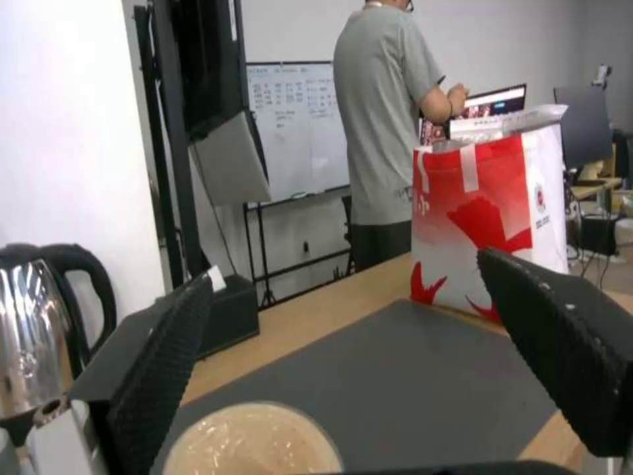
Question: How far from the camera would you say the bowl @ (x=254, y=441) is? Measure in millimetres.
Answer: 385

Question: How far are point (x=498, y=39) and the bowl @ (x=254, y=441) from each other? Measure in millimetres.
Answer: 4753

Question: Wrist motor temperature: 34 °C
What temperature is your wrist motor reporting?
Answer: My wrist motor is reporting 34 °C.

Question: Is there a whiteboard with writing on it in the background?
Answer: Yes, there is.

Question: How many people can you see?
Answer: I can see one person.

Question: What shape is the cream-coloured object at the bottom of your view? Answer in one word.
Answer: Round

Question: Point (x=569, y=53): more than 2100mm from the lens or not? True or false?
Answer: true

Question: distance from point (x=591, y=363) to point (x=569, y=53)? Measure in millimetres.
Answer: 6204

